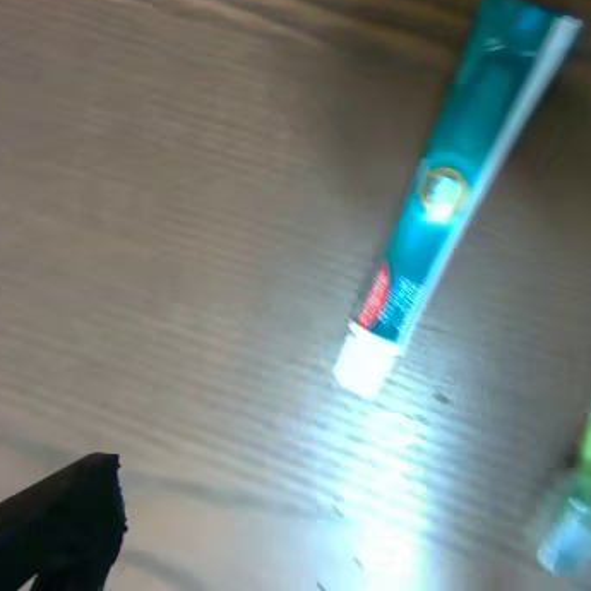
- the green toothbrush distance (gripper tips): 15 cm
